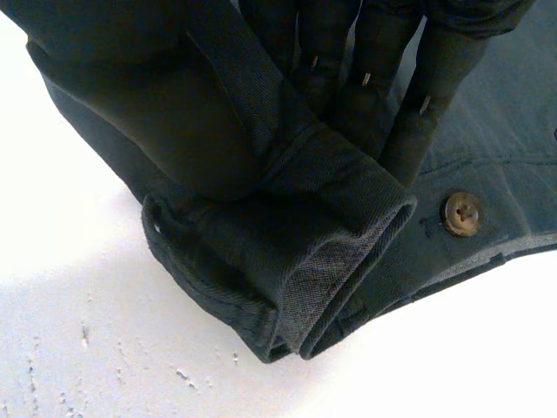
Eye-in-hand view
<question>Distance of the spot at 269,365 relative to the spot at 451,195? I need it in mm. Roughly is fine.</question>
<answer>106</answer>
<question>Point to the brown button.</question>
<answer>461,212</answer>
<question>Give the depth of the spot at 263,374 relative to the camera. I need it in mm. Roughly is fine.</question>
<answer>101</answer>
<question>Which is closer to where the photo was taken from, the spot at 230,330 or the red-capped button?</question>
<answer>Not in the image</answer>
